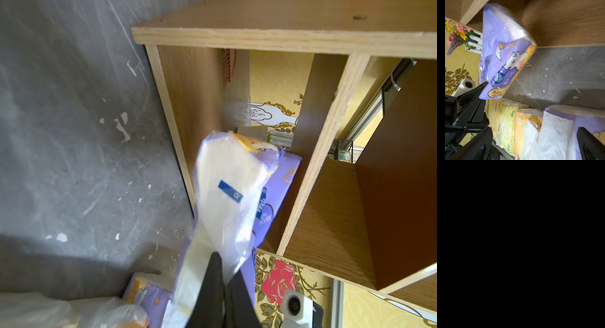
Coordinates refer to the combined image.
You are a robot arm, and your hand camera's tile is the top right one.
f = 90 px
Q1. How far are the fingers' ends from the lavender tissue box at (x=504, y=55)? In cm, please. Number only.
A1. 10.2

